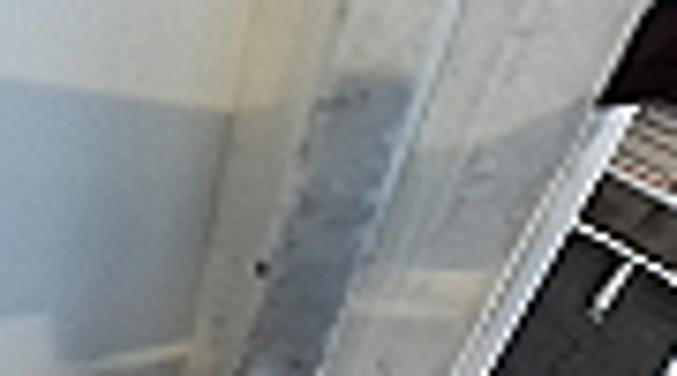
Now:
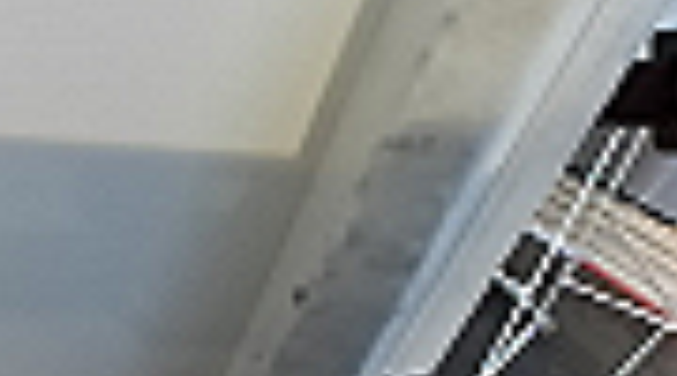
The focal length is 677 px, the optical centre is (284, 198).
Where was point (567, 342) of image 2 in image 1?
out of view
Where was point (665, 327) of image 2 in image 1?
out of view
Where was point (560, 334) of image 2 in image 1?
out of view
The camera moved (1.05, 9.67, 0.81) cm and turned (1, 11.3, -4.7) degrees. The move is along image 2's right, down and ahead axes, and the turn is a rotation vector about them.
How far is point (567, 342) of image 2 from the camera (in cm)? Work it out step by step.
In image 1: out of view, so can't triangulate
Estimated depth ≈ 207.0 cm
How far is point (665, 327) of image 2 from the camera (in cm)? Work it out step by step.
In image 1: out of view, so can't triangulate
Estimated depth ≈ 237.1 cm
